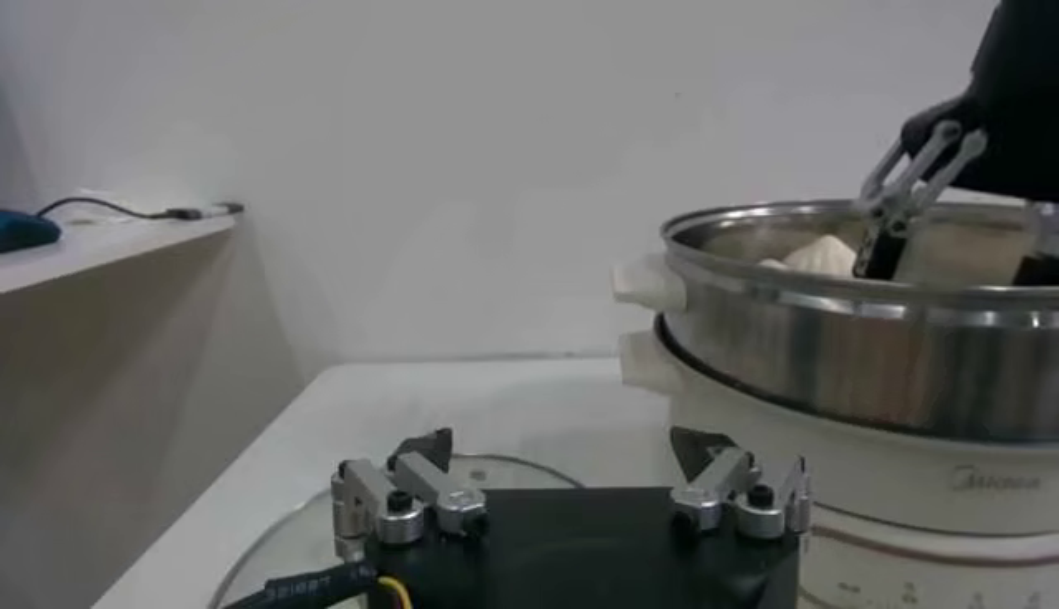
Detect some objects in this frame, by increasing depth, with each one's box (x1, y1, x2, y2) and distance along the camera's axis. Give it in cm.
1. stainless steel steamer pot: [657, 200, 1059, 442]; 23.5 cm
2. white electric cooker: [621, 331, 1059, 609]; 27.2 cm
3. blue object: [0, 210, 61, 253]; 47.3 cm

